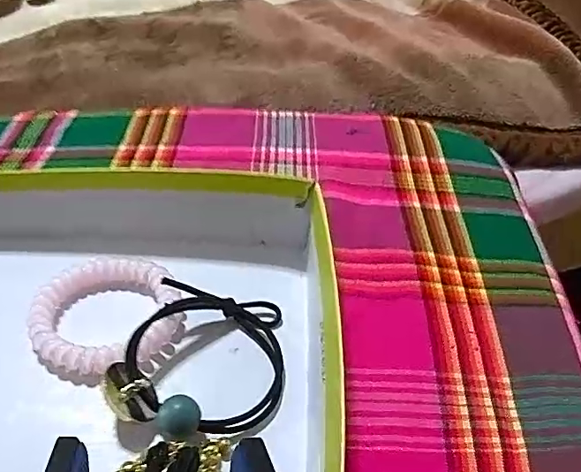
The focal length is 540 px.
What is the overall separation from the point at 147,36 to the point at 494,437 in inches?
20.88

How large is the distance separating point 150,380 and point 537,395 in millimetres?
140

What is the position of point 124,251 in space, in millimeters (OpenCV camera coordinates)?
(-67, 6, 213)

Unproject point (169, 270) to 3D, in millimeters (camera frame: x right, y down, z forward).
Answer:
(-47, 13, 209)

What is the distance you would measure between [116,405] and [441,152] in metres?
0.222

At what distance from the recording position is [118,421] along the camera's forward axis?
157mm

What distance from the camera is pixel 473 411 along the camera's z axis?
0.174 m

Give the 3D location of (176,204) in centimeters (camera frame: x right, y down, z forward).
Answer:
(-4.4, -1.3, 21.0)

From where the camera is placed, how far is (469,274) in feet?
0.741

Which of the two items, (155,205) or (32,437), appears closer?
(32,437)

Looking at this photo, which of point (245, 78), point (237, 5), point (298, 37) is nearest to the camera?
point (245, 78)

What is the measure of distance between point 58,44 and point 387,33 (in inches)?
14.20

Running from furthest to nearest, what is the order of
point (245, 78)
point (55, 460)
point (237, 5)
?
point (237, 5) > point (245, 78) > point (55, 460)

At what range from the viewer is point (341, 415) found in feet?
0.435

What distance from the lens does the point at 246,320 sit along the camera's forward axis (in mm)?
189

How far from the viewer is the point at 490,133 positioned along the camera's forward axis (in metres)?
0.500

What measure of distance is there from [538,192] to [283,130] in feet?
1.073

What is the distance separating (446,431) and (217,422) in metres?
0.076

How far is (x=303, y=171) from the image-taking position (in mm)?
269

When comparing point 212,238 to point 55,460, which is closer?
point 55,460

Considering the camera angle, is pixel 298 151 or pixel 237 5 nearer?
pixel 298 151

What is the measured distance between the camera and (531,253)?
24.0 centimetres

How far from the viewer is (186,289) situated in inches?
7.26
